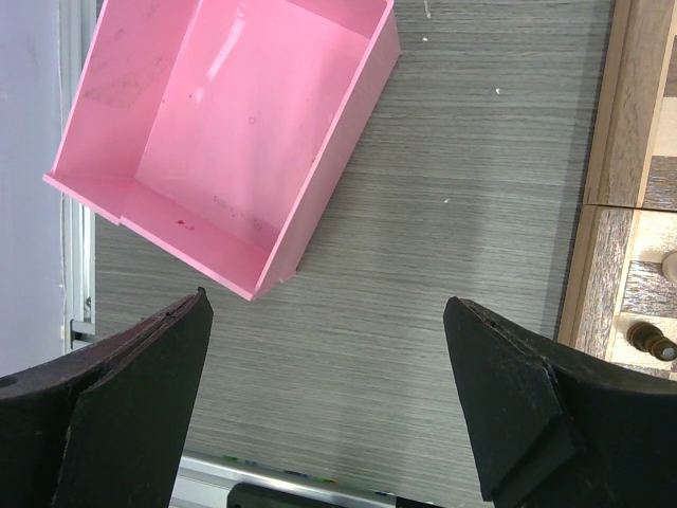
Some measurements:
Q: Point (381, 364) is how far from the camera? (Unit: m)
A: That's 0.291 m.
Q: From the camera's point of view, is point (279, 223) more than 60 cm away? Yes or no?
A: no
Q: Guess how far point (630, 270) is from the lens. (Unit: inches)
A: Maybe 8.9 in.
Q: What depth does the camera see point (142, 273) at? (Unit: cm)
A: 32.5 cm, roughly.
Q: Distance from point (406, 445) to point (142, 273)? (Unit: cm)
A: 23.8 cm
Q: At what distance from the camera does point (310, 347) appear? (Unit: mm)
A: The camera is 301 mm from point (310, 347).
